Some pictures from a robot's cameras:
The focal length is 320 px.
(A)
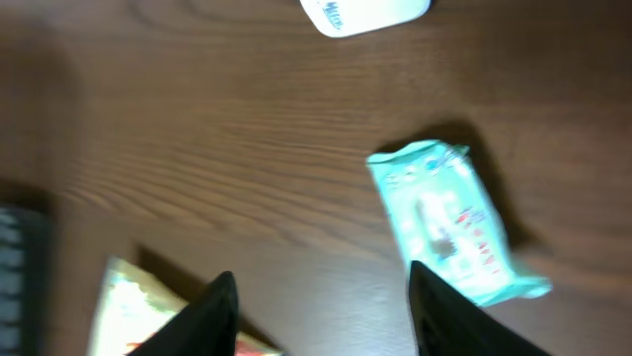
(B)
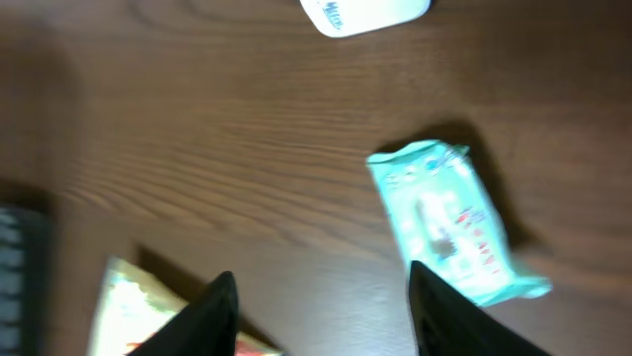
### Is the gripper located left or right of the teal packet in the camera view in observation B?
Left

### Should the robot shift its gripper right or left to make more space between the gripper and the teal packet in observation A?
Left

